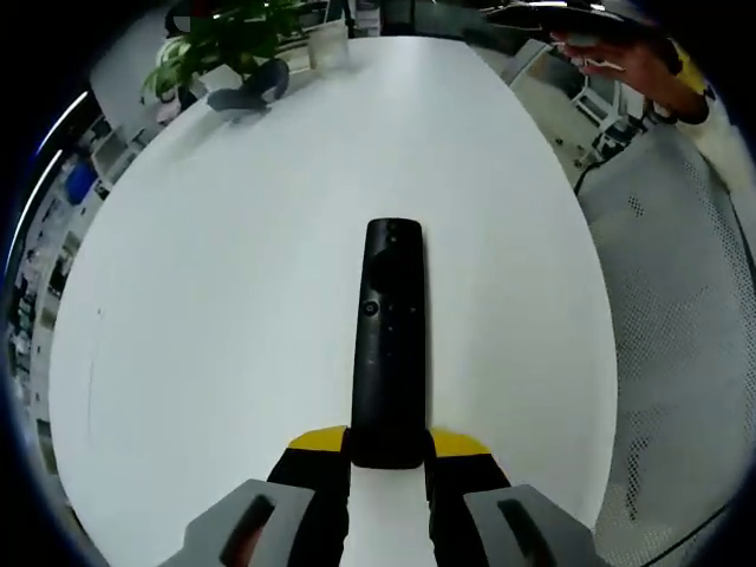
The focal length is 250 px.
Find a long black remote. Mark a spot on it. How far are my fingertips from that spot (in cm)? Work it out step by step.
Where the fingertips would meet: at (385, 398), depth ~ 12.4 cm
Long black remote: at (386, 431), depth ~ 10.6 cm
Forward = object depth - fingertip depth = 10.6 - 12.4 = -1.8 cm
Right of the fingertips ~ 0.1 cm
Down from the fingertips ~ 1.0 cm
Straight-line distance = sqrt(forward**2 + right**2 + down**2) = sqrt((-1.8)**2 + 0.1**2 + 1.0**2) = 2.1 cm
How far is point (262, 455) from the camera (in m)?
0.122
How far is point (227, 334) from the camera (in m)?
0.152
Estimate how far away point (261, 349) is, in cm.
14.8
